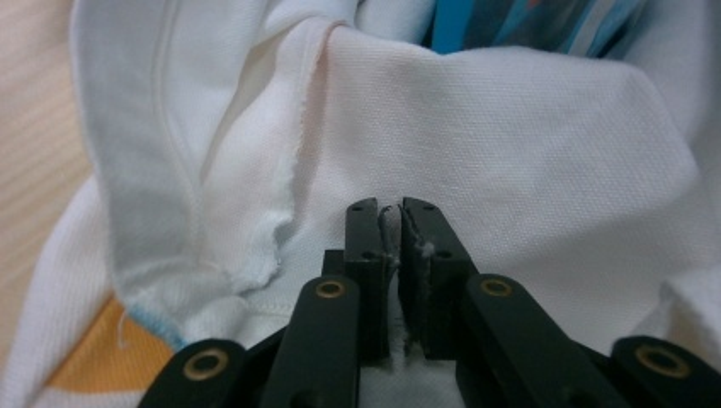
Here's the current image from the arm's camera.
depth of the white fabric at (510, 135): 0.11 m.
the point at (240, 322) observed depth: 0.09 m.
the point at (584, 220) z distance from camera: 0.10 m.
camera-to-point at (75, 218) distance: 0.10 m.
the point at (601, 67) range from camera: 0.11 m.
